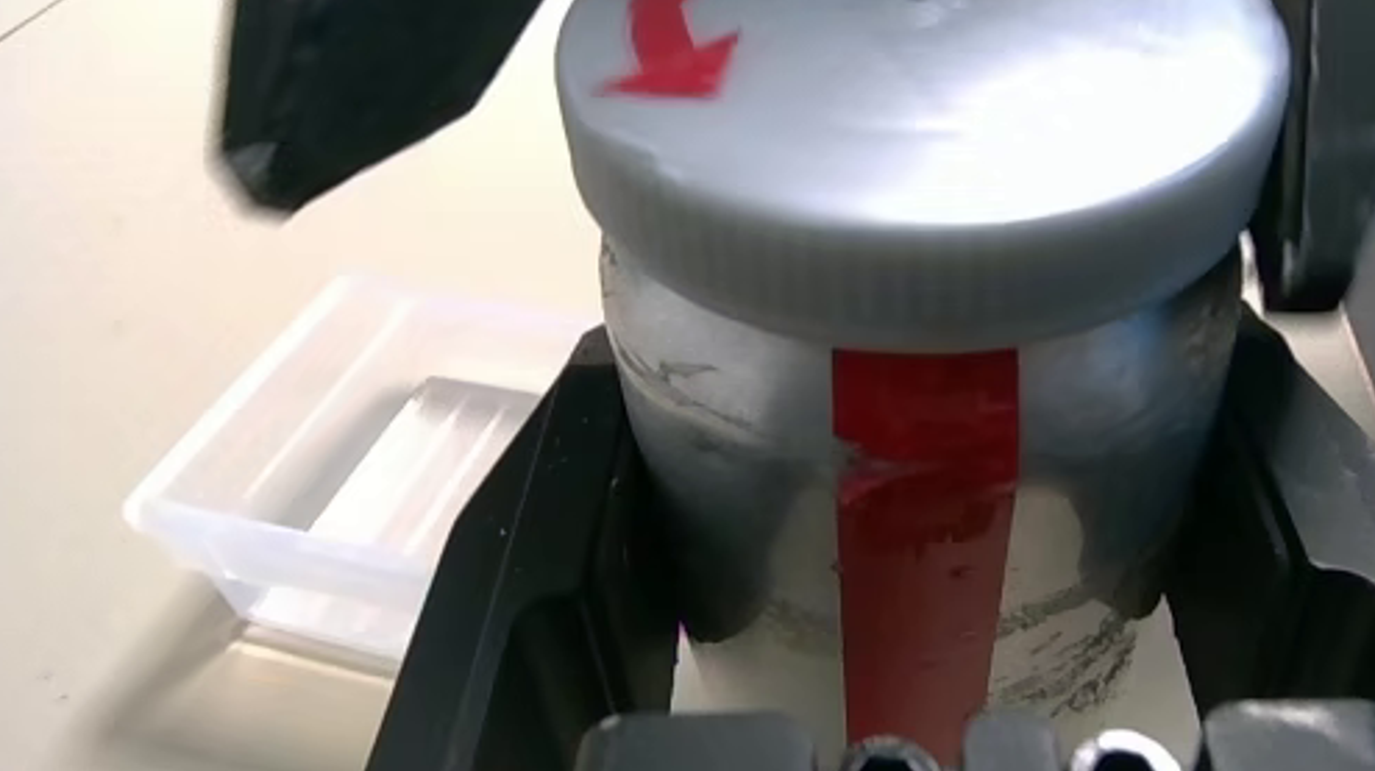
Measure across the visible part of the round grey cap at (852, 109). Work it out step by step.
Actual size ≈ 5.1 cm
Endpoints: (563, 109), (1281, 109)
Size in pixels = 1281 − 563 = 718 px
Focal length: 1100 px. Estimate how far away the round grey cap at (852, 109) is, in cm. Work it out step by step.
Depth = focal length × actual size ÷ size in pixels = 1100 × 5.1 ÷ 718 = 7.8 cm
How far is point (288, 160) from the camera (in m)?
0.091
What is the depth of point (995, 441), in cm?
7.8
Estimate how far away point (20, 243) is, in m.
0.380
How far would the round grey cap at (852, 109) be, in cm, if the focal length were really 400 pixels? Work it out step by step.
Depth = focal length × actual size ÷ size in pixels = 400 × 5.1 ÷ 718 = 2.8 cm
